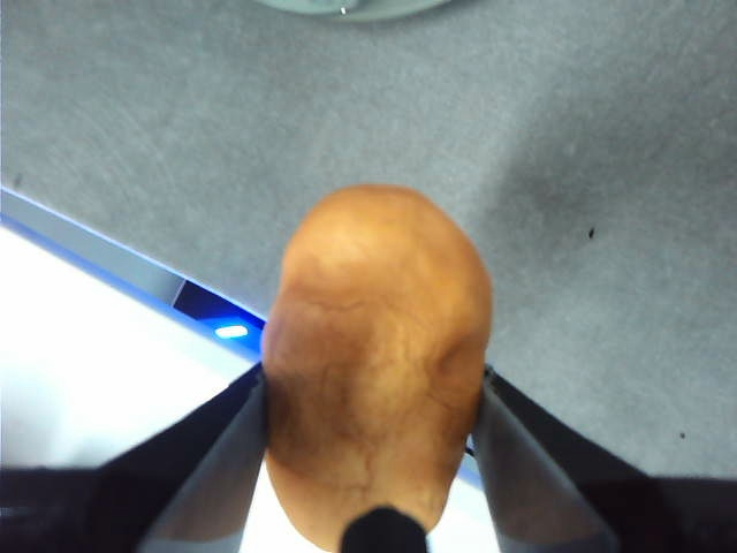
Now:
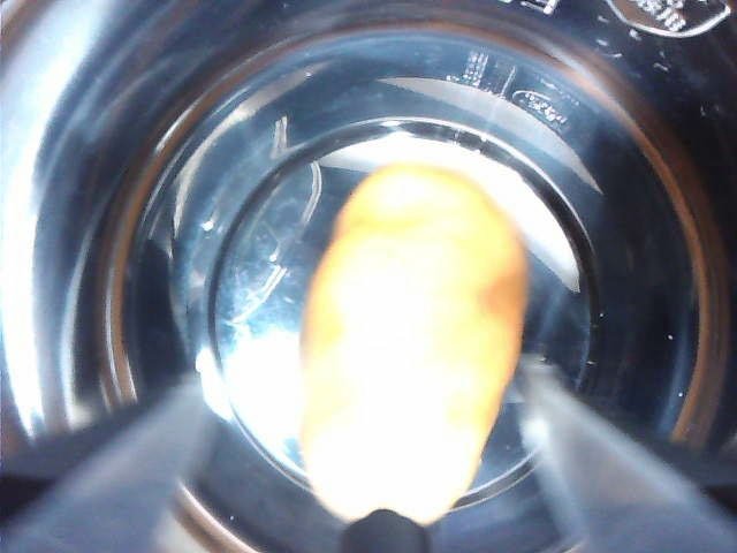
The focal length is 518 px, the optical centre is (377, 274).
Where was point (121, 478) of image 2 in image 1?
on the gripper
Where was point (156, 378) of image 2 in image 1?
out of view
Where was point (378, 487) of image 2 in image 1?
out of view
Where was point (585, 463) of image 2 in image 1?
on the gripper
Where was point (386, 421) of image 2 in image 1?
out of view
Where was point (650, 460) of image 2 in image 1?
on the gripper
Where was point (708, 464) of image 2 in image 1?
on the gripper
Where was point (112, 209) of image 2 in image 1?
out of view
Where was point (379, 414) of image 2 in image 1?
out of view
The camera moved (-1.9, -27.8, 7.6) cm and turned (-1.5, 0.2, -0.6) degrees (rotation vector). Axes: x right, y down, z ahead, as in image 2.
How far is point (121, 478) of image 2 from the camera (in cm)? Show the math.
Match in image 1: it moves with the camera, so can't triangulate
Depth ≈ 8.2 cm
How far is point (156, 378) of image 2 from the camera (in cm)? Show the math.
Match in image 1: out of view, so can't triangulate
Depth ≈ 16.4 cm
